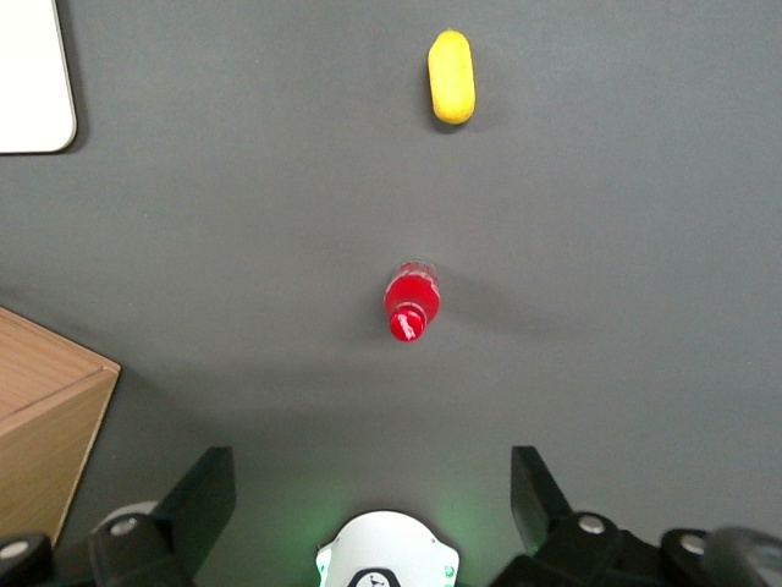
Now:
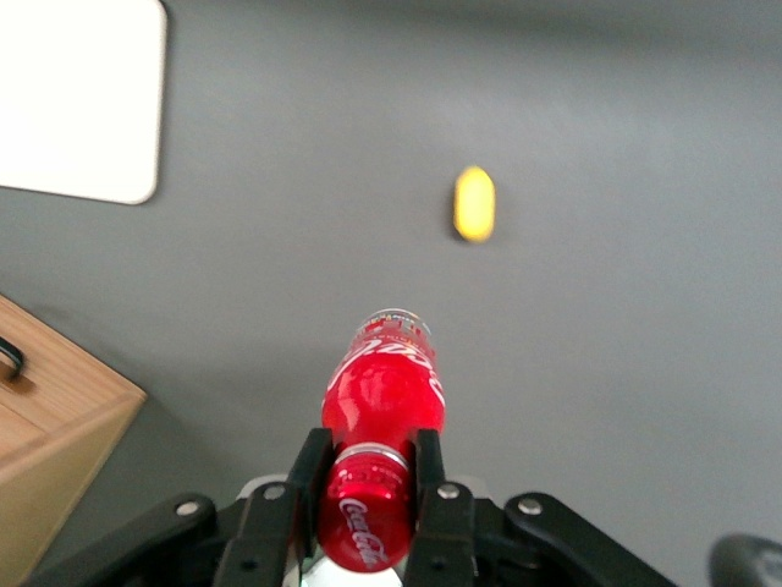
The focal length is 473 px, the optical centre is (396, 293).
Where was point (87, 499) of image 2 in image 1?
[88, 487]
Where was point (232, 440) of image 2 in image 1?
[225, 405]
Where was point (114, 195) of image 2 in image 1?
[34, 145]
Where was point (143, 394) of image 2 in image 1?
[118, 368]
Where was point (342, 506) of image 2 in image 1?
moved
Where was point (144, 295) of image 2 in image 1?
[96, 257]
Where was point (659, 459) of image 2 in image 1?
[724, 359]
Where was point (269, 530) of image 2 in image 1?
on the gripper
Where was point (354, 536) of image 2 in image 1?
moved
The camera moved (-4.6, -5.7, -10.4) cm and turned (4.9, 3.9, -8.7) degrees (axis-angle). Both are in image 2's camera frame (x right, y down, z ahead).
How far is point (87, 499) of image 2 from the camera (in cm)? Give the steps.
Same point in image 1: (88, 487)
Lens distortion: small
Corrected for the turn = (88, 487) rotated by (-4.9, -3.9, 8.7) degrees = (-5, 491)
Shift in x = -5 - 87 = -92 px
Pixels from centre = -5 - 396 = -401 px
Depth = (focal length * move right - pixels from centre * move ahead) / shift = (473 * (-4.6) - (-401) * (-10.4)) / (-92) = (-2175.8 - 4170.4) / (-92) = -6346.2 / (-92) = 69.0 cm
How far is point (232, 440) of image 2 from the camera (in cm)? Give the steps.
Same point in image 1: (225, 405)
Lens distortion: small
Corrected for the turn = (225, 405) rotated by (-4.9, -3.9, 8.7) degrees = (164, 421)
Shift in x = 164 - 232 = -68 px
Pixels from centre = 164 - 396 = -232 px
Depth = (focal length * move right - pixels from centre * move ahead) / shift = (473 * (-4.6) - (-232) * (-10.4)) / (-68) = (-2175.8 - 2412.8) / (-68) = -4588.6 / (-68) = 67.5 cm
